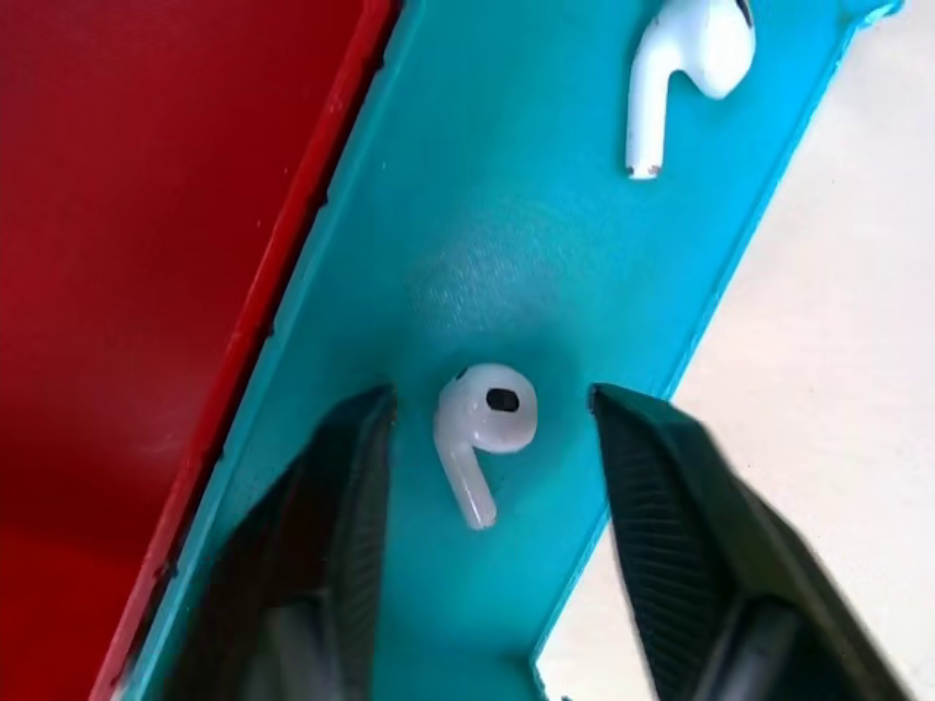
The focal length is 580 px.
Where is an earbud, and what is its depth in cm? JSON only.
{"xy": [482, 433], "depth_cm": 10.0}
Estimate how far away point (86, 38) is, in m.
0.10
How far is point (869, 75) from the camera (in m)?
0.12
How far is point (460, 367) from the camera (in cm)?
10.6
